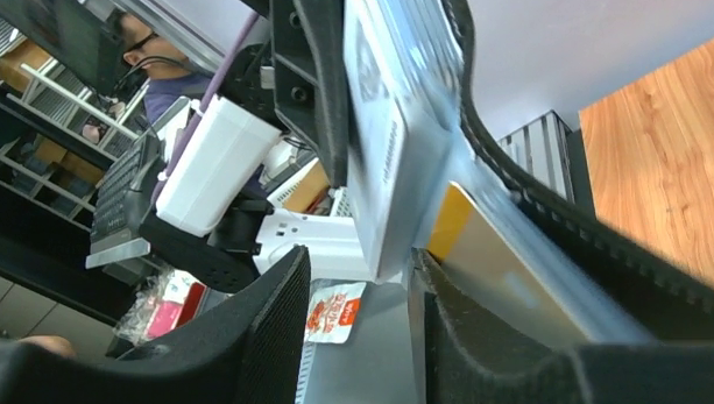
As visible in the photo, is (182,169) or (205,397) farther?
(182,169)

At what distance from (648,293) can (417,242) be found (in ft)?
0.21

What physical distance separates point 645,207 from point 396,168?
1.566 feet

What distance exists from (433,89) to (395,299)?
0.65 metres

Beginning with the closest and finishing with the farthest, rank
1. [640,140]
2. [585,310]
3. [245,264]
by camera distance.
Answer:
[585,310]
[245,264]
[640,140]

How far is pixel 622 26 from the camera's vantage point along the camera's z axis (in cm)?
59.2

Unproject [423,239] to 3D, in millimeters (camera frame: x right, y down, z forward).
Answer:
(18, 10, 137)

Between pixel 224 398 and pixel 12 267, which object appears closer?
pixel 224 398

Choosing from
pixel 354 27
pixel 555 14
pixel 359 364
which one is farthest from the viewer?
pixel 359 364

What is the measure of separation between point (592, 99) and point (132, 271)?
425.3 cm

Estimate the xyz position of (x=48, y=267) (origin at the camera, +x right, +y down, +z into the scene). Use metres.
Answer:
(-2.267, 0.479, 3.770)

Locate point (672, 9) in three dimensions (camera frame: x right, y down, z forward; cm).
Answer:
(37.3, -22.7, 56.6)

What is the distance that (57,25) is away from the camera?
612mm

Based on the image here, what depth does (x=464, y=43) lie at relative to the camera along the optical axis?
114 mm

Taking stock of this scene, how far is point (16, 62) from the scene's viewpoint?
147.13 inches

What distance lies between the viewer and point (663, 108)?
551 mm

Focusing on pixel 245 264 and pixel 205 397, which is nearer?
pixel 205 397

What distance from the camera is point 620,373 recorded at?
0.03 metres

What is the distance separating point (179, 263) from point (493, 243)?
423 mm

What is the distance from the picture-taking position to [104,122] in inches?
156.93

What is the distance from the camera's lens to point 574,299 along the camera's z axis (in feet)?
0.29

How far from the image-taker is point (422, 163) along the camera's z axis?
4.63 inches

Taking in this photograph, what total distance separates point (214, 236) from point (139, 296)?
3.80 meters
